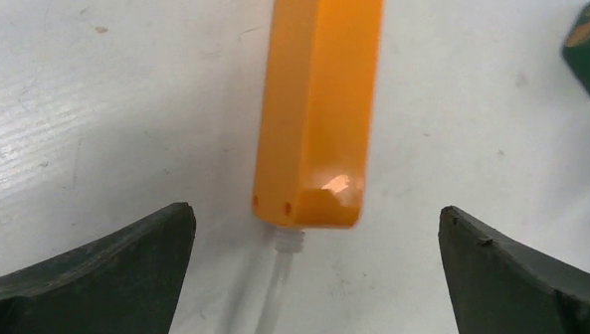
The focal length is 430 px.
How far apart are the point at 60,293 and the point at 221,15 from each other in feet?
0.494

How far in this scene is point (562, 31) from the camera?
0.294 meters

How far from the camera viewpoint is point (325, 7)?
166 mm

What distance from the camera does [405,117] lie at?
0.792 feet

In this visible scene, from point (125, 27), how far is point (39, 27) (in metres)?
0.031

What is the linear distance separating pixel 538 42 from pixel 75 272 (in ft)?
1.013

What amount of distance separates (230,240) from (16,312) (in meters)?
0.134

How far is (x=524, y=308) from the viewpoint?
0.080 metres

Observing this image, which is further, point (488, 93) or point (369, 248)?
point (488, 93)

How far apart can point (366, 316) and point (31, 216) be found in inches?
6.53

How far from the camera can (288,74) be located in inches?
7.19

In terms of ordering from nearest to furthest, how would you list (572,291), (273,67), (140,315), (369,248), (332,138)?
(572,291) < (140,315) < (332,138) < (273,67) < (369,248)

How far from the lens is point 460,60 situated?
257mm

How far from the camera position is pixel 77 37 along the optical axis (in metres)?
0.178

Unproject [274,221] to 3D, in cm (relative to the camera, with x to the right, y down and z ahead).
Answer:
(-0.8, 2.3, 18.1)

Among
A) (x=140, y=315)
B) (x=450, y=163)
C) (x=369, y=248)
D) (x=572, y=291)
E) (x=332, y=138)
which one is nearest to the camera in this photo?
(x=572, y=291)

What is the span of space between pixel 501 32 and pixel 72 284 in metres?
0.279

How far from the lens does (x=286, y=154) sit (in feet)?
0.574

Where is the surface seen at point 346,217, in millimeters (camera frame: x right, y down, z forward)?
(21, 20, 173)

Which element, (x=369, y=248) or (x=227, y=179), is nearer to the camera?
(x=227, y=179)

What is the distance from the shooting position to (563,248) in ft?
0.981

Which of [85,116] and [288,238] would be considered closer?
[85,116]

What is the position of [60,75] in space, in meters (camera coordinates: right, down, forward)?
(-0.092, -0.036, 0.176)
